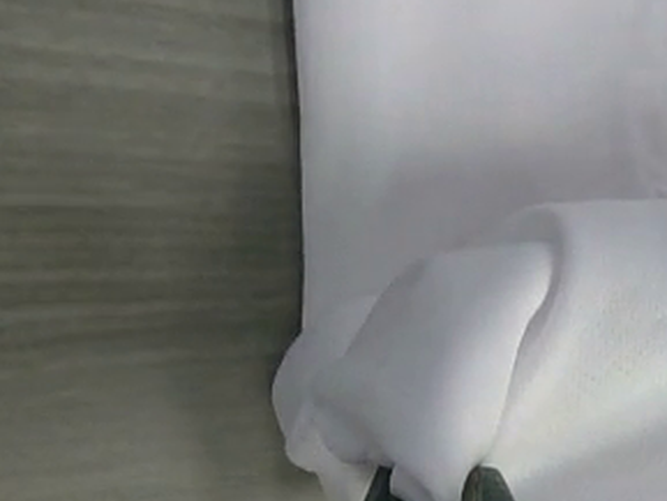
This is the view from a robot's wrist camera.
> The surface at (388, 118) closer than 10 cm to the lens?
No.
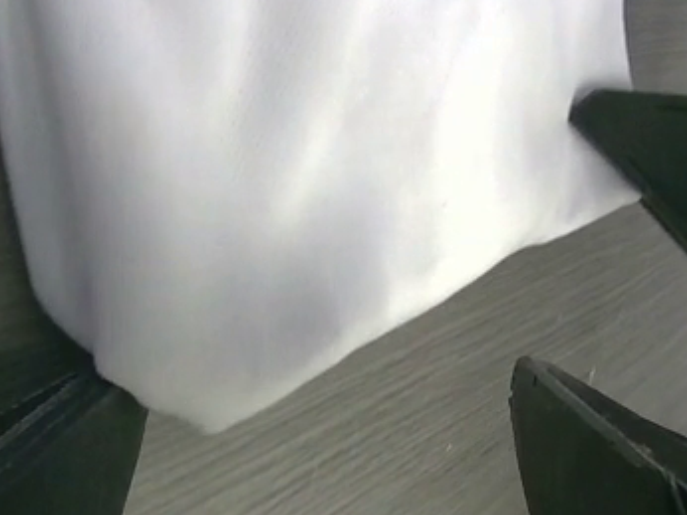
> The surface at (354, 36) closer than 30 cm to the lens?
Yes.
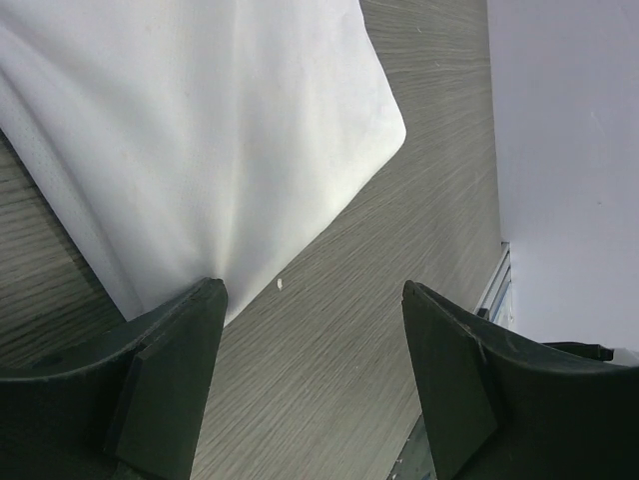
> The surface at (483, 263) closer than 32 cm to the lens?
No.
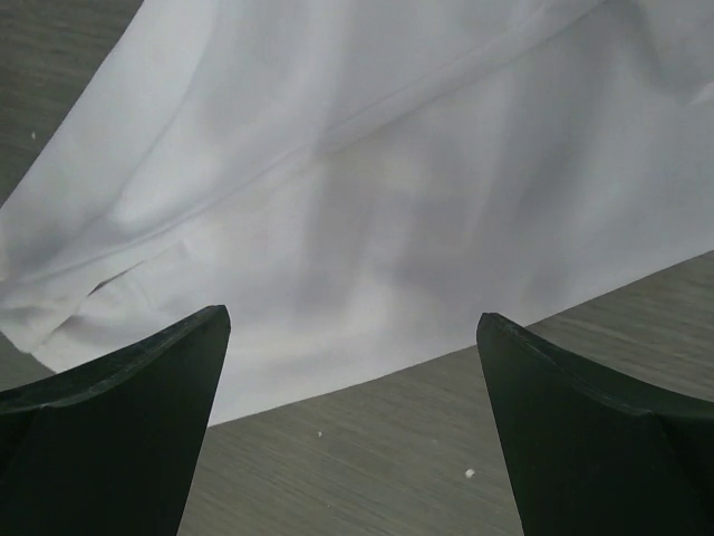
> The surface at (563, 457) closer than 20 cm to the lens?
Yes.
